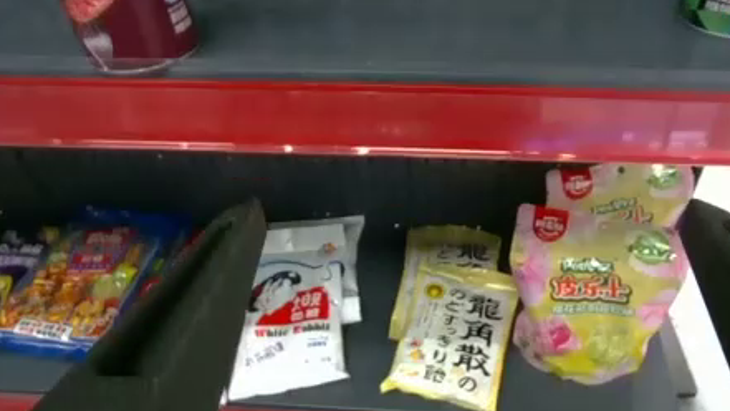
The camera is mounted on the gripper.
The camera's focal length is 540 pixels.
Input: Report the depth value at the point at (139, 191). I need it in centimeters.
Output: 82.8 cm
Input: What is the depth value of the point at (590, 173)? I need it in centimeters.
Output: 56.2 cm
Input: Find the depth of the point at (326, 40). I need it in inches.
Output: 13.3 in
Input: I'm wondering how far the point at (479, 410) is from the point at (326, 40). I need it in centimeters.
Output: 42.1 cm
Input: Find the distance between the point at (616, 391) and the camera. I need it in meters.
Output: 0.573 m
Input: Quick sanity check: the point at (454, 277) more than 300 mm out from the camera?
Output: yes
